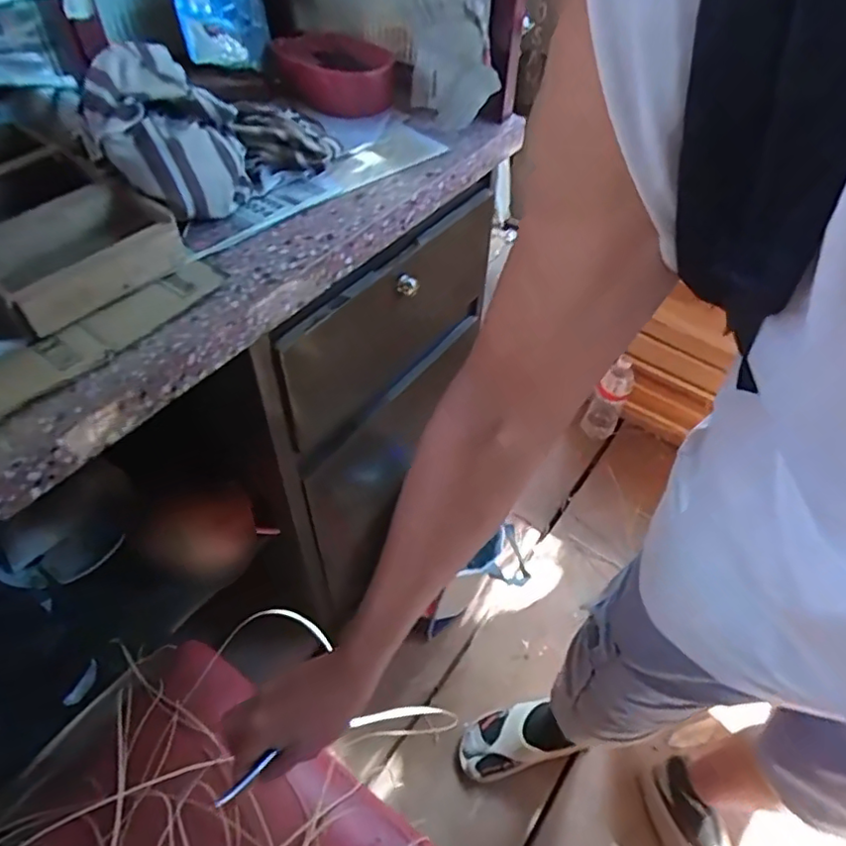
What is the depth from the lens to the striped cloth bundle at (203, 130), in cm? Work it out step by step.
Opposite edges: (95, 57), (323, 170)
Actual span across the line of sight ≈ 26.7 cm
Span in the image = sqrt((323 - 95)^2 + (170 - 57)^2) = 254 px
Focal length ≈ 590 px
Distance = focal length * actual span / span in the image = 590 * 26.7 / 254 = 62.0 cm
